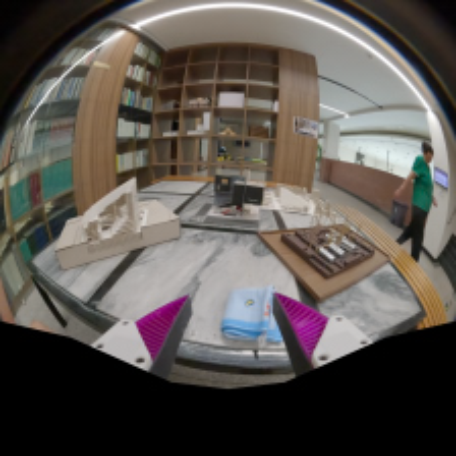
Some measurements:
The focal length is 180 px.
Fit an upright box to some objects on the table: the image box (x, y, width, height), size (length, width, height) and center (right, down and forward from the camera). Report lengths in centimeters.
- blue folded cloth: [222, 287, 61, 55], [12.9, 12.7, 5.5], [5.9, 19.3, 37.1] cm

